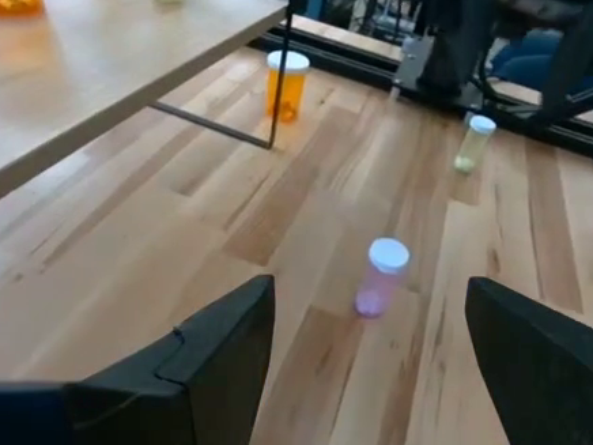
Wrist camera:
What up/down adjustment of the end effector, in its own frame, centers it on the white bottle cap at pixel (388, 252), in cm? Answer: 6.5 centimeters down.
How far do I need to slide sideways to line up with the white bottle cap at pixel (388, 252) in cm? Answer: 2.2 centimeters right.
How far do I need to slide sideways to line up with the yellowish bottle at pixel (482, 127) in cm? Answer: 13.9 centimeters right.
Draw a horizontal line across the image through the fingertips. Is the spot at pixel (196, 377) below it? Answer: Yes.
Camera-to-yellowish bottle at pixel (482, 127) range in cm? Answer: 46.3 centimeters.
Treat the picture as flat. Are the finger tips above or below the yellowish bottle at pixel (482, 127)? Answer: Below.
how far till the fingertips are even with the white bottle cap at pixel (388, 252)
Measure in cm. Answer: 17.3 centimeters.
